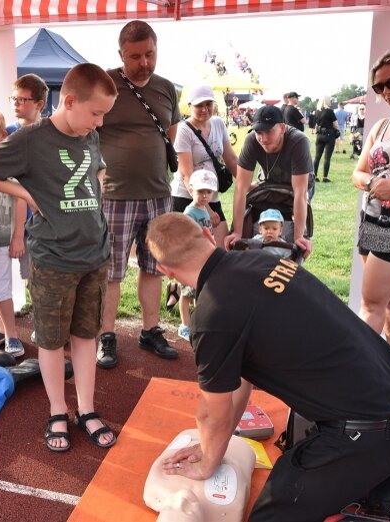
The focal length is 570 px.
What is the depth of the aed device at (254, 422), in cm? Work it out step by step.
Edges: (241, 417), (273, 434)
True size ≈ 18.6 cm
Size in pixels = √((273 − 241)² + (434 − 417)²) = 36 px
Distance = focal length × true size ÷ size in pixels = 570 × 18.6 ÷ 36 = 294.5 cm
